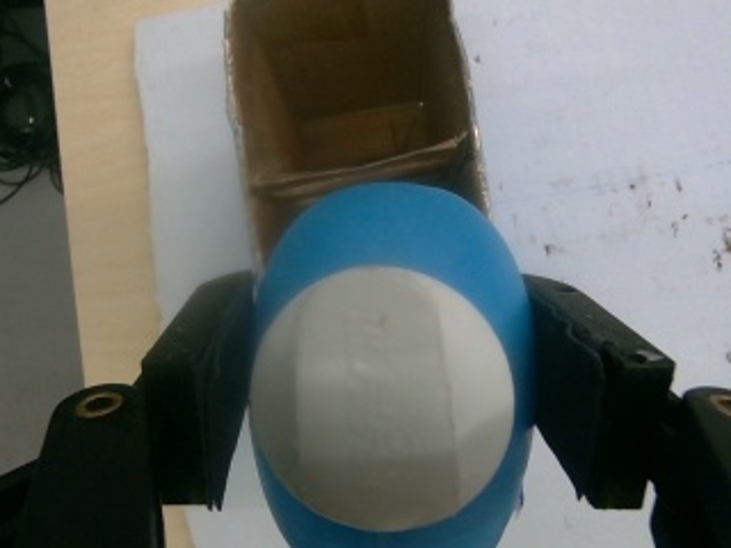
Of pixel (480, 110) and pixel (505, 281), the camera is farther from pixel (480, 110).
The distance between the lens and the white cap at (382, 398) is 6.7 cm.
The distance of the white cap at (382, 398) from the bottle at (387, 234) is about 2.9 cm.
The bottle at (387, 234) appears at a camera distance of 8.4 cm.
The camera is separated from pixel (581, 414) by 7.9 cm.
